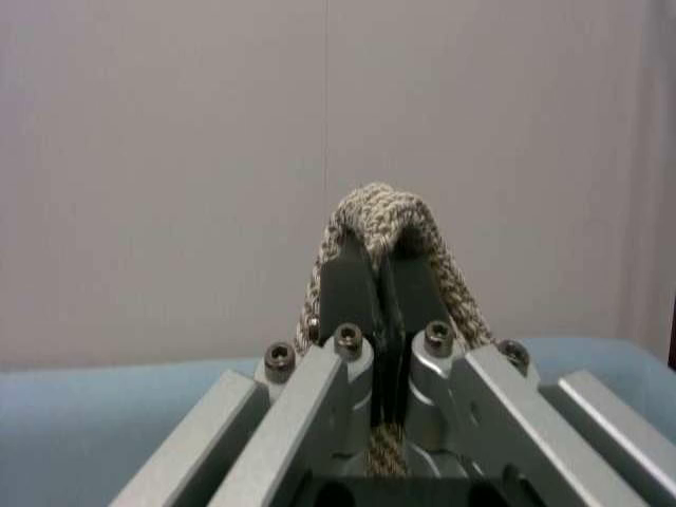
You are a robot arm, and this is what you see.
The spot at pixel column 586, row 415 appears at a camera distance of 7 cm.
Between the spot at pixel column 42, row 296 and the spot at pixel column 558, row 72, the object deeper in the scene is the spot at pixel column 558, row 72.
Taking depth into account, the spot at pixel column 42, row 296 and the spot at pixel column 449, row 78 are 82 cm apart.
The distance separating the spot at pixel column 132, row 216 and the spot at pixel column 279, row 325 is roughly 31 cm.
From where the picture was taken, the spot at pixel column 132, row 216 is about 62 cm away.
